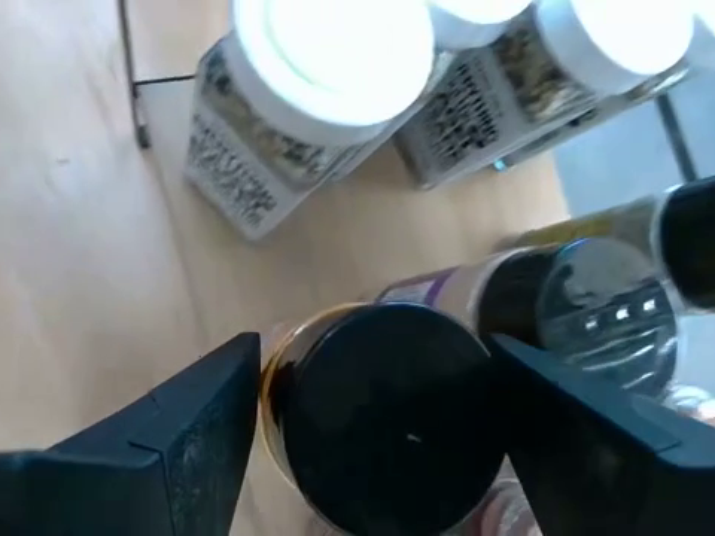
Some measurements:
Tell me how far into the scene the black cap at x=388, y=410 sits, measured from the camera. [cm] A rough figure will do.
9 cm

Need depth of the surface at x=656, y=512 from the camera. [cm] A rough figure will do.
6 cm

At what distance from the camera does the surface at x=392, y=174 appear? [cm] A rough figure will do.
22 cm

